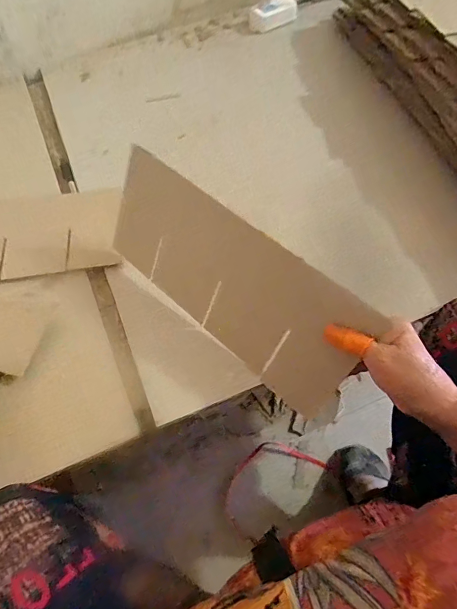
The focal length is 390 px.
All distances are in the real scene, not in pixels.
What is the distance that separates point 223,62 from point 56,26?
1.068ft

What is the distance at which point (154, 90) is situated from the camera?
743 millimetres

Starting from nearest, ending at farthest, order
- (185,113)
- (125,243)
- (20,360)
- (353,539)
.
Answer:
(353,539)
(20,360)
(125,243)
(185,113)

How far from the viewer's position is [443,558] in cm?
21.4

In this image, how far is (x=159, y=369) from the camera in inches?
18.62

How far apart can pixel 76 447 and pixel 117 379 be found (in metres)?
0.090

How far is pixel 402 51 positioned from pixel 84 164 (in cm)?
53.7

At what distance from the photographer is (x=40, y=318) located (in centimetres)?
51.4

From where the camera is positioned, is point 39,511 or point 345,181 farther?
point 345,181

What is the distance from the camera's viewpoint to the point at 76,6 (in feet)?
2.515

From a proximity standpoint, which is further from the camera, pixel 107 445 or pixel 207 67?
pixel 207 67

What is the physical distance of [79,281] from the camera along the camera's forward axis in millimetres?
543

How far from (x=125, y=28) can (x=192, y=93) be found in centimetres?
23.5

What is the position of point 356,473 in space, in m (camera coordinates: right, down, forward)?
(0.244, 0.324, 0.741)

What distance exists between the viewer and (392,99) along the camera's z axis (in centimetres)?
69.3

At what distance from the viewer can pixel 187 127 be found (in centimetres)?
69.9

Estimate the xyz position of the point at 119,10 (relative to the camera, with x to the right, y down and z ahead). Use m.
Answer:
(-0.214, -0.566, 0.793)

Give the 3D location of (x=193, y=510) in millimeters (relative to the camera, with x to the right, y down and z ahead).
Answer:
(-71, 412, 752)

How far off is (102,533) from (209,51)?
849 millimetres

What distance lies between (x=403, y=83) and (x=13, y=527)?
797 millimetres

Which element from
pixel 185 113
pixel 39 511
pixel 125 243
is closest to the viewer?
pixel 39 511

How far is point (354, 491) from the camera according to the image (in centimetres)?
73.3
